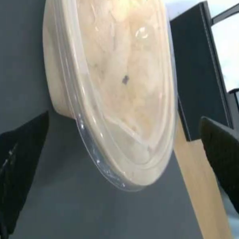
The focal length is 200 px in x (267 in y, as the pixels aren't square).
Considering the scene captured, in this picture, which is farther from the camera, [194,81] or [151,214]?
[194,81]

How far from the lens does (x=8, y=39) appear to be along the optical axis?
12.4 cm

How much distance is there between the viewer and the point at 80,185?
153 mm

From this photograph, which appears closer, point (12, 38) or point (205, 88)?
point (12, 38)

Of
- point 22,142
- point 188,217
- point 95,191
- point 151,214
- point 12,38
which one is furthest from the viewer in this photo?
point 188,217

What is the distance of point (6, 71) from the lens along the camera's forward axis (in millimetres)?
119

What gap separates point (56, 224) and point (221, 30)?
0.41m

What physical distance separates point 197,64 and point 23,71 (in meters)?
0.33

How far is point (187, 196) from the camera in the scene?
14.09 inches

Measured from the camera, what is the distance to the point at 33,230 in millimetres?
115

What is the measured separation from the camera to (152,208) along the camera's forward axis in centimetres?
24.1

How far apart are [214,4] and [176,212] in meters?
0.38

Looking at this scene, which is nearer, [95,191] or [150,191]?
[95,191]

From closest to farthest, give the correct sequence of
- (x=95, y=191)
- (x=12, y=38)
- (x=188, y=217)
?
(x=12, y=38) < (x=95, y=191) < (x=188, y=217)

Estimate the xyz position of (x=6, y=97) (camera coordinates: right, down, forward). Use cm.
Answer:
(-7.0, -1.0, 11.6)

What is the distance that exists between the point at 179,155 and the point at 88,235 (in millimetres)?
257

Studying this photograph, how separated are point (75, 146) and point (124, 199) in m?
0.07

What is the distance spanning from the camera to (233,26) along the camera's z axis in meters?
0.40

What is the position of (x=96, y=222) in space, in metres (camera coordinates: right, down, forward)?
(-0.020, 0.064, 0.160)

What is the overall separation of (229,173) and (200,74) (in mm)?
302

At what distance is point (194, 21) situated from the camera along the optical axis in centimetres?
35.3

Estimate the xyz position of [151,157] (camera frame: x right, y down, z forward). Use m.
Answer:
(0.021, 0.019, 0.133)

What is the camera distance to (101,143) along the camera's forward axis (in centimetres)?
9.7
